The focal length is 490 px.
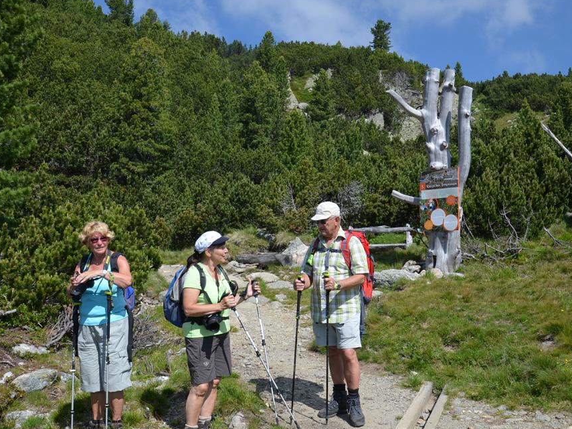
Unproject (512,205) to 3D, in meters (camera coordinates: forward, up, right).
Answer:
(13.18, 0.24, 6.11)

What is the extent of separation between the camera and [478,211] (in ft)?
44.1

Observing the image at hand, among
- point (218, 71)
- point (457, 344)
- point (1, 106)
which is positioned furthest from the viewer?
point (218, 71)

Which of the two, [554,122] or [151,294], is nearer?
[151,294]

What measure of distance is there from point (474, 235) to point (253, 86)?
31422 mm

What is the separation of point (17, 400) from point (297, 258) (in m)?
10.6

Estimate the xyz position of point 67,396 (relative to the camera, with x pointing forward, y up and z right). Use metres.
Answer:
(5.69, -2.08, -2.50)

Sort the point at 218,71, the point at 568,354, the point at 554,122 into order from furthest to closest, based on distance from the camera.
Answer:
1. the point at 218,71
2. the point at 554,122
3. the point at 568,354

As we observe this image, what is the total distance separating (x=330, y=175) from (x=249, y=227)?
3.80 m

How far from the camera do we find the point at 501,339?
6.87 meters

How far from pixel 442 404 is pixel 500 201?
9.21 metres

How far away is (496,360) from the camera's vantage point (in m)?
6.34

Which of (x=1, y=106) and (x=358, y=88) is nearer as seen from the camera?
(x=1, y=106)

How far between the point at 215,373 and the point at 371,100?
188 feet

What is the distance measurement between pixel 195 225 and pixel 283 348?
11.2 metres

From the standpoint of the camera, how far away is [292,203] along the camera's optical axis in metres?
18.5

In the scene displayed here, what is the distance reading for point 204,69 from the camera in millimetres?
53915

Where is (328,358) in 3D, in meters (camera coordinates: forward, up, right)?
(5.10, -1.48, 0.44)

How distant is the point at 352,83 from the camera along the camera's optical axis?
6226cm

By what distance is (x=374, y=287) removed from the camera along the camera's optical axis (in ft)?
36.6

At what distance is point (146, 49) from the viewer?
28.5 m

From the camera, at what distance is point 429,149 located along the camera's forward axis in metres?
12.6

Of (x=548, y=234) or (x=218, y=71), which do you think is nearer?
(x=548, y=234)
